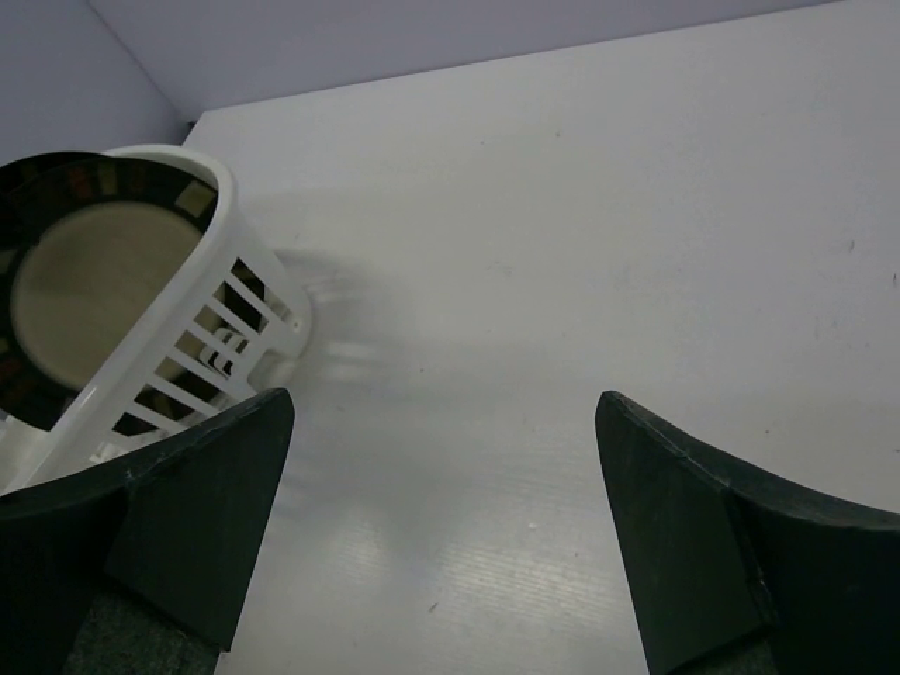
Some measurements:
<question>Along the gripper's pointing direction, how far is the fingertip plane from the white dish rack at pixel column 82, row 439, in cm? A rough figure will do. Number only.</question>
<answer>8</answer>
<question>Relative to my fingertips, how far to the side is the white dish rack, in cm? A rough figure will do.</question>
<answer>22 left</answer>
